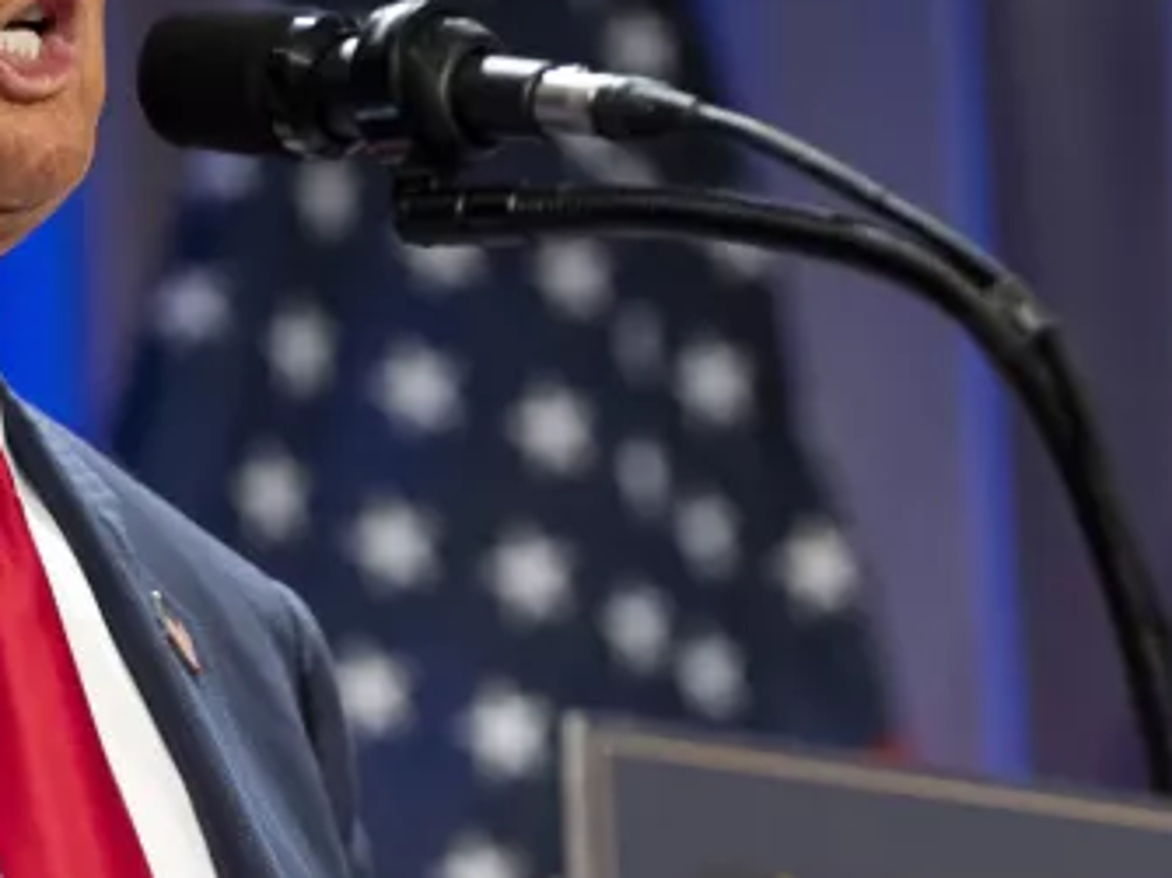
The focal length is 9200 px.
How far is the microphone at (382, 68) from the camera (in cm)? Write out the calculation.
Opposite edges: (135, 89), (674, 89)
True size across the view: about 26.2 cm
Apparent size = 674 - 135 = 539 px
Distance = focal length * true size / apparent size = 9200 * 26.2 / 539 = 447.2 cm
